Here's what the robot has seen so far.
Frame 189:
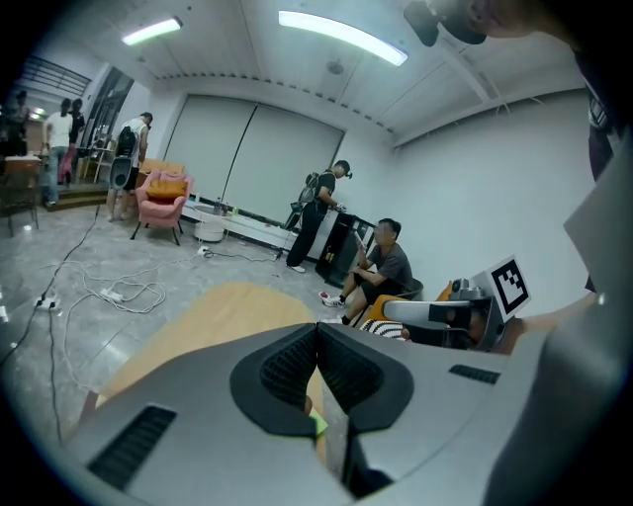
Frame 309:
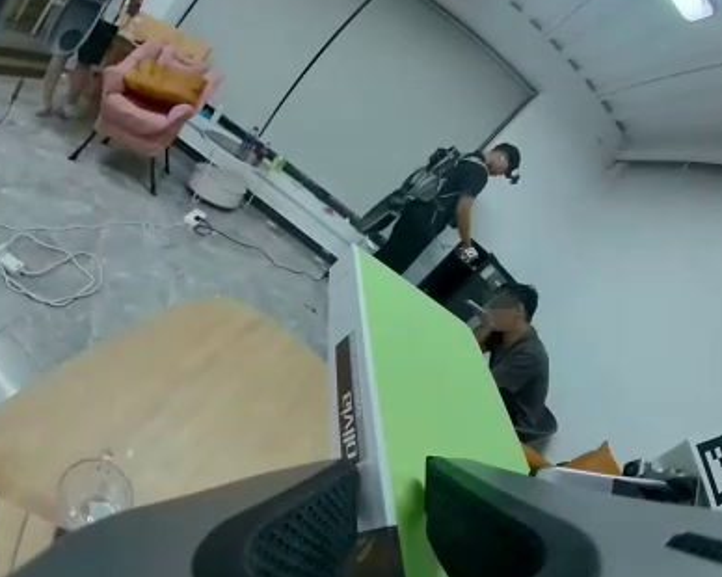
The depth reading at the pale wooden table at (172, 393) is forty-seven centimetres.
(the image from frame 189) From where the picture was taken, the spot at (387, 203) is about two hundred seventy-three centimetres away.
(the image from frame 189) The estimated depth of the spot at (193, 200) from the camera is two hundred sixty centimetres.
